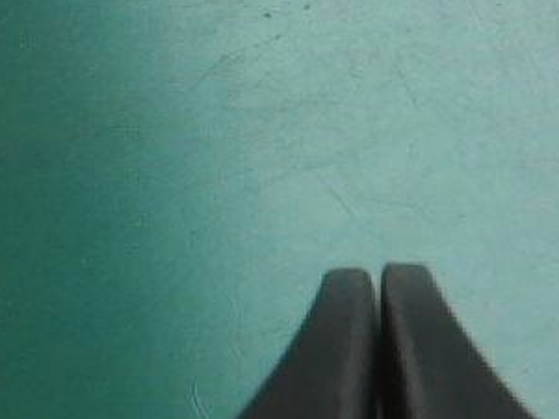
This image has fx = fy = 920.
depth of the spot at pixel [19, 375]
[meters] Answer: 0.307 m.
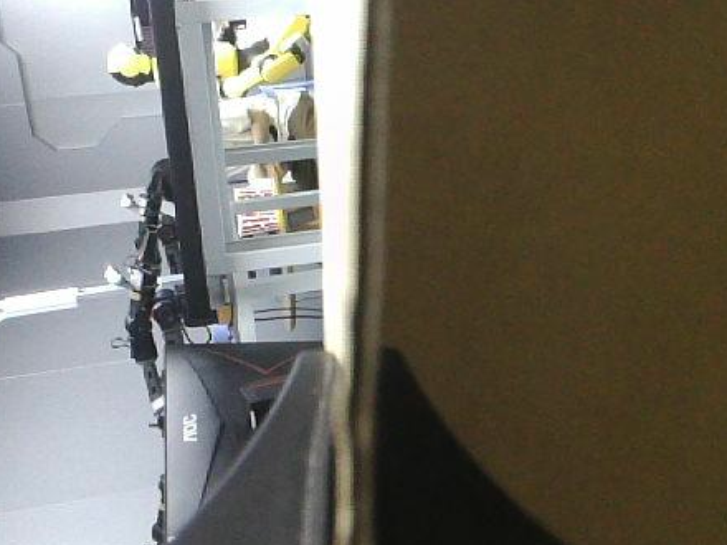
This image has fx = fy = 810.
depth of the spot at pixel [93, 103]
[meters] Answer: 4.830 m.
